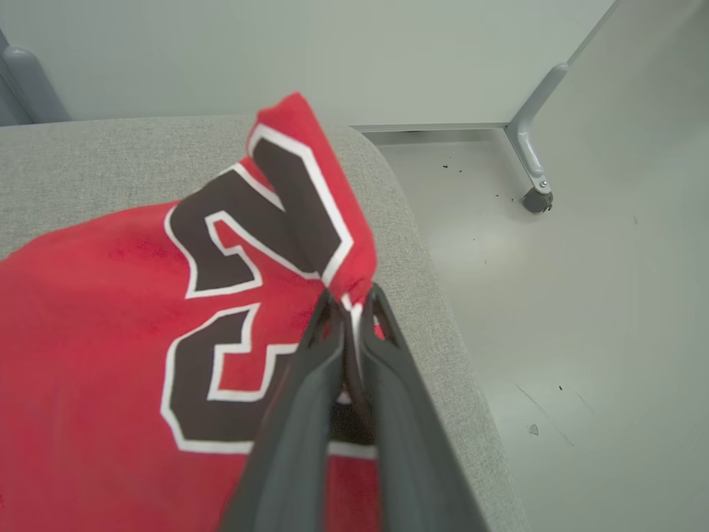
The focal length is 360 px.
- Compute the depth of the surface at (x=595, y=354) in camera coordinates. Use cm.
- 80.7 cm
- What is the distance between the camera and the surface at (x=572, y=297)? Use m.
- 0.864 m
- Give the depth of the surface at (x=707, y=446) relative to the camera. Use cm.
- 75.8 cm
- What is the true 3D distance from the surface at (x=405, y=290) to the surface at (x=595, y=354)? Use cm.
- 72.3 cm
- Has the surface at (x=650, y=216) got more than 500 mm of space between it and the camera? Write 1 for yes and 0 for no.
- 1
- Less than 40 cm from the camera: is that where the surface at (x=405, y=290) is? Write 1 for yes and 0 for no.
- 1
